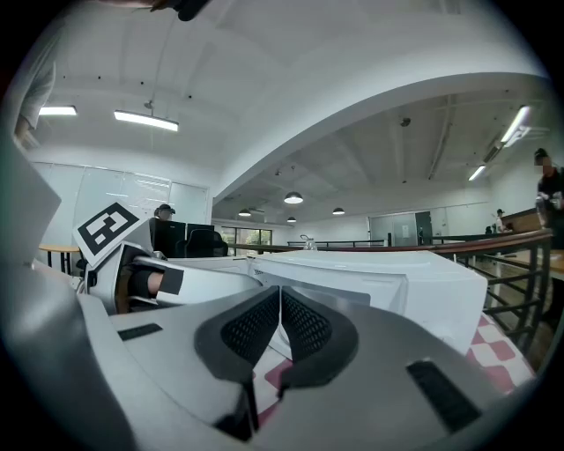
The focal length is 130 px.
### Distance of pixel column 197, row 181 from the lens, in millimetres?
Pixel column 197, row 181 has a depth from the camera of 2958 mm.

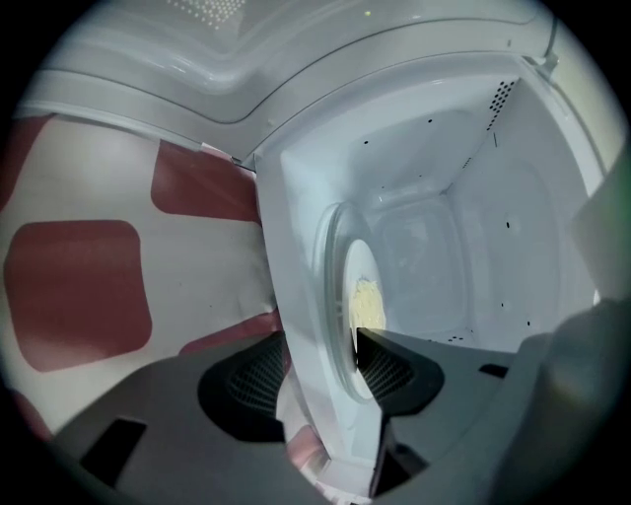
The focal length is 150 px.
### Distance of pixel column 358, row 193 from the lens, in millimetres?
Pixel column 358, row 193 has a depth from the camera of 212 mm.

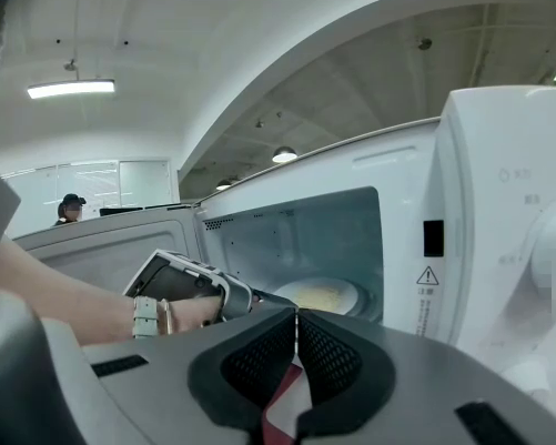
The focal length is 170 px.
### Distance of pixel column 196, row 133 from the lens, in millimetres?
Pixel column 196, row 133 has a depth from the camera of 2280 mm.

